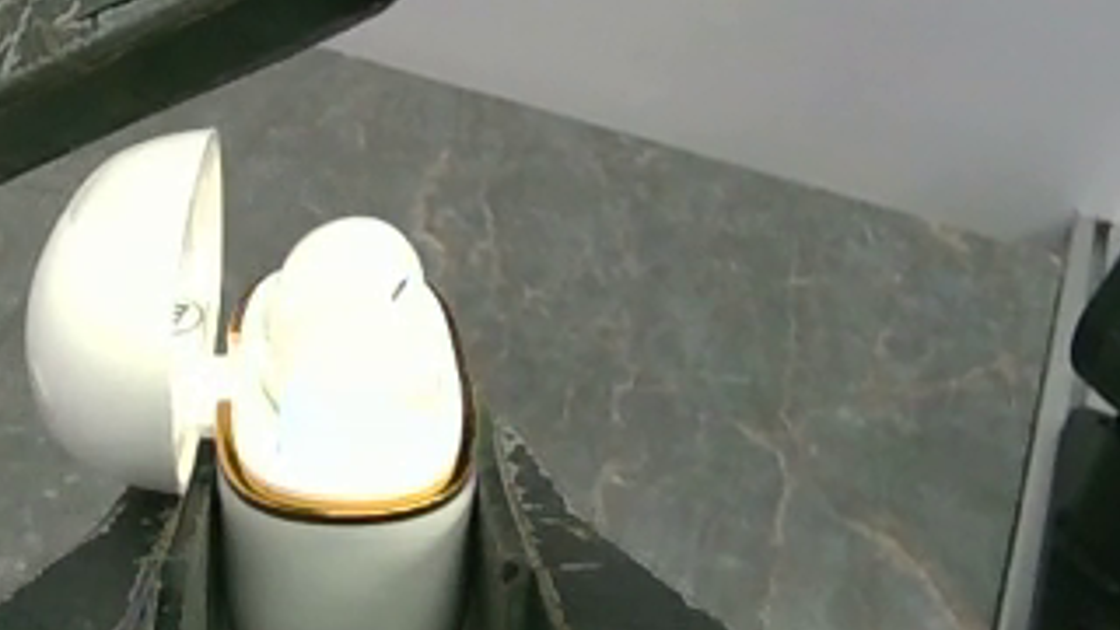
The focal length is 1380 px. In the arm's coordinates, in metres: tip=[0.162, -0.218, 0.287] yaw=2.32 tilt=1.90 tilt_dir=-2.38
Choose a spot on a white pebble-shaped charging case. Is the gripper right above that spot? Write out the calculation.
White pebble-shaped charging case: at (337, 407)
Spot straight below the gripper: (354, 448)
Gap right in the picture ≈ -0.002 m
Gap up in the picture ≈ -0.020 m (measured in the arm's xy plane; from this camera angle, the point appears above the landing spot)
Picture right, in the arm's axes = (cos(yaw), sin(yaw)) = (cos(2.32), sin(2.32)) = (-0.681, 0.732)
Picture up, in the arm's axes = (-sin(yaw), cos(yaw)) = (-0.732, -0.681)
Move = gap right × picture right + gap up × picture up = -0.002 × (-0.681, 0.732) + (-0.020) × (-0.732, -0.681) = (0.016, 0.012) m
Goal = tip + move = (0.162, -0.218) + (0.016, 0.012) = (0.178, -0.206) m
Distance to move = √(0.016² + 0.012²) = 0.02000 m
Lined up (within 0.02 m)? 0.02000 ≥ 0.02, so no
